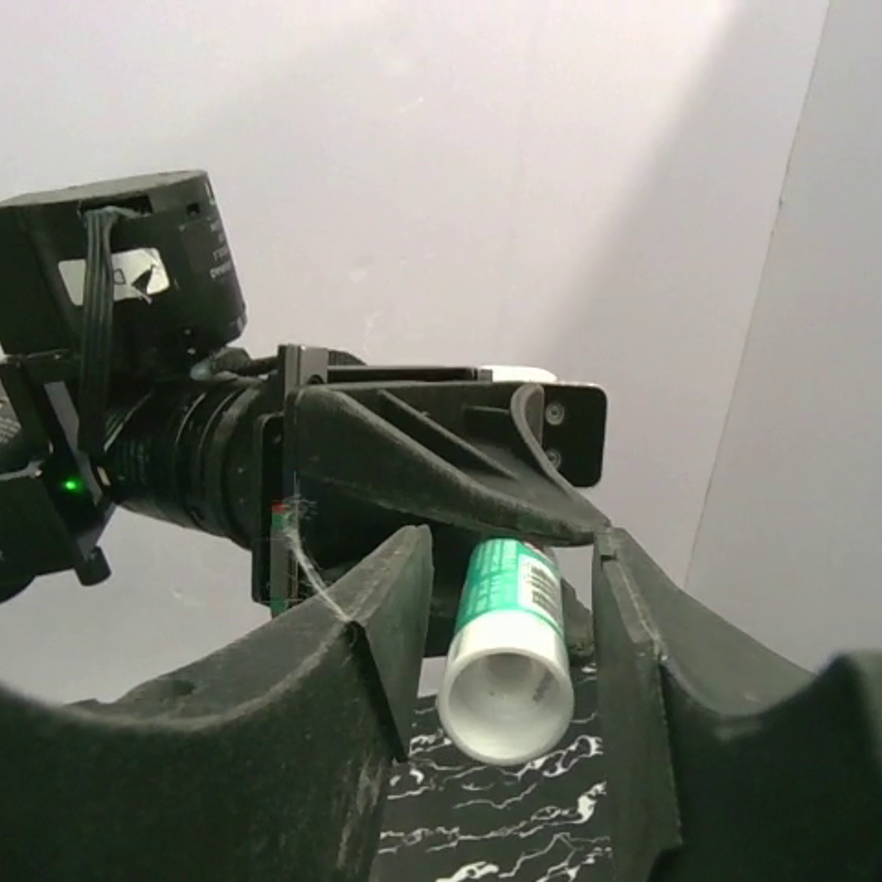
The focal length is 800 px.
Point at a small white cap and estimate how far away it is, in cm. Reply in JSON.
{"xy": [506, 689], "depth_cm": 12.2}
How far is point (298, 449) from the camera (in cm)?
19.5
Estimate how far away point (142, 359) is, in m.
0.243
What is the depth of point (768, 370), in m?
0.847
